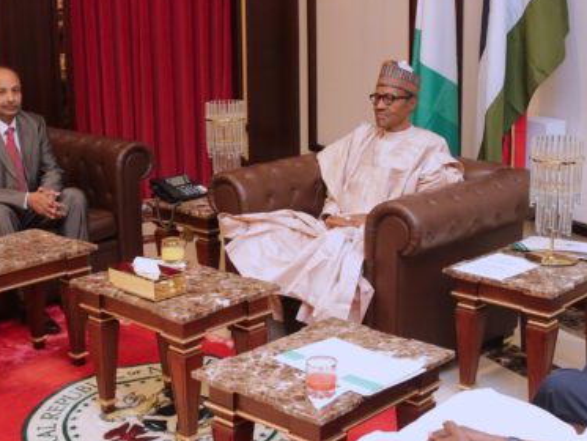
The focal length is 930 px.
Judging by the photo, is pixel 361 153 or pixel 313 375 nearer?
pixel 313 375

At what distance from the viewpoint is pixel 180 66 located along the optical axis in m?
6.77

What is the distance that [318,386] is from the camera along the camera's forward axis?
2.47m

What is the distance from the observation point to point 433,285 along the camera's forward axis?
3.90 metres

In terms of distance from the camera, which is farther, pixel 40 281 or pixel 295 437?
pixel 40 281

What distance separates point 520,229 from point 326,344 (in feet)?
5.94

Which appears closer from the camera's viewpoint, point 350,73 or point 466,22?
point 466,22

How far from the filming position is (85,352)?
4124 millimetres

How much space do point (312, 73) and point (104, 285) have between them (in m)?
3.49

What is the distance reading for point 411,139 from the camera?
441cm

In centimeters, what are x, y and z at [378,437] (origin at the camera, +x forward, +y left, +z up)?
(227, -21, -52)

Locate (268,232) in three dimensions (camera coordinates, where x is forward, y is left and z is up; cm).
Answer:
(422, 12, -5)

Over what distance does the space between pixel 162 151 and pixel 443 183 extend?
10.2ft

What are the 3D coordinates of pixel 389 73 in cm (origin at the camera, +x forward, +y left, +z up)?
(438, -45, 70)

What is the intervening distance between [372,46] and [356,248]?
2.42 meters

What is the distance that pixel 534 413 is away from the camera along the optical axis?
2.43 metres

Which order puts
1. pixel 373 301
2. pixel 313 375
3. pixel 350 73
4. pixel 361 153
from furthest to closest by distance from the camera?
pixel 350 73, pixel 361 153, pixel 373 301, pixel 313 375

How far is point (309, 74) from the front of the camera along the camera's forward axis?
6592mm

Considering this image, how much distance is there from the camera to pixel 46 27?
19.4 ft

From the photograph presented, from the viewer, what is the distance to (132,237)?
501cm

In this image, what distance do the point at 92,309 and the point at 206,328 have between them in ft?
1.64

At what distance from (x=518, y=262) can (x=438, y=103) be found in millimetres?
1576

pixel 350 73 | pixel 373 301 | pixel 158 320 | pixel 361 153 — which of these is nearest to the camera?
pixel 158 320
